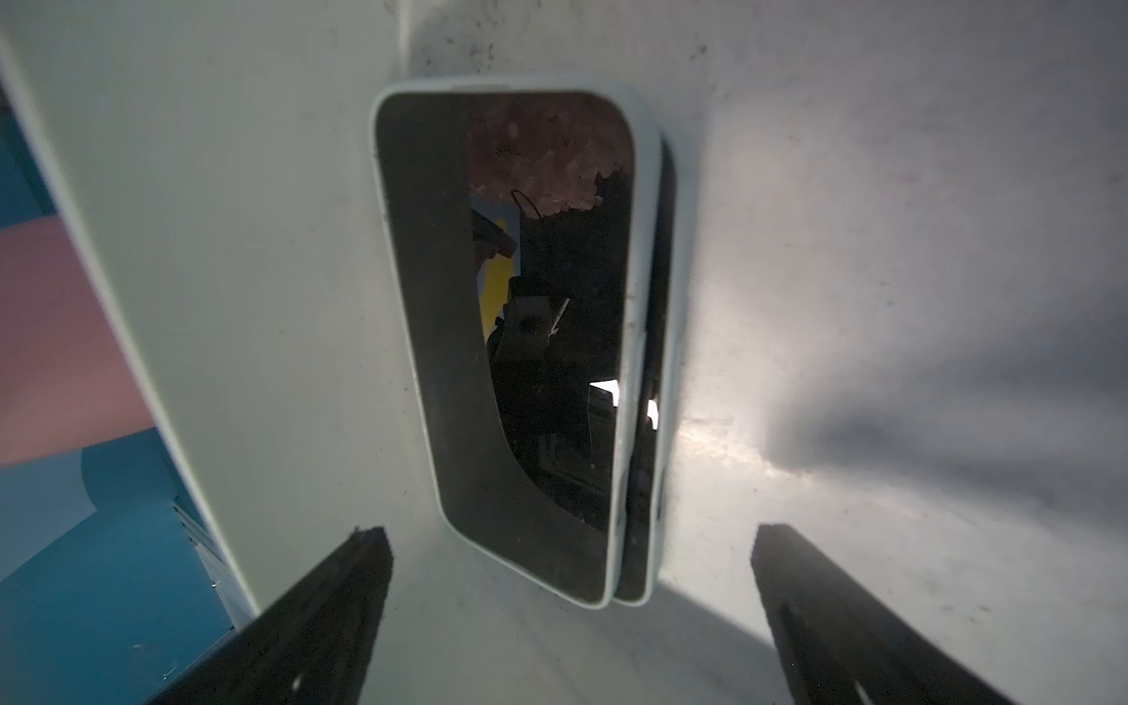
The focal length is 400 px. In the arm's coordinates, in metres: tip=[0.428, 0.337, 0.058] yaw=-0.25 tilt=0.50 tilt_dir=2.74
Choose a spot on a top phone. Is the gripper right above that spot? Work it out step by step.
Top phone: at (518, 336)
Spot straight below the gripper: (614, 510)
Offset right in the picture ≈ -0.040 m
Offset up in the picture ≈ 0.037 m
Picture right, in the arm's axes = (cos(yaw), sin(yaw)) = (cos(-0.25), sin(-0.25)) = (0.969, -0.247)
Picture up, in the arm's axes = (-sin(yaw), cos(yaw)) = (0.247, 0.969)
Move = offset right × picture right + offset up × picture up = -0.040 × (0.969, -0.247) + 0.037 × (0.247, 0.969) = (-0.030, 0.046) m
Goal = tip + move = (0.428, 0.337) + (-0.030, 0.046) = (0.398, 0.383) m
Length of the move = √((-0.030)² + 0.046²) = 0.055 m
Lined up (within 0.02 m)? 0.055 ≥ 0.02, so no
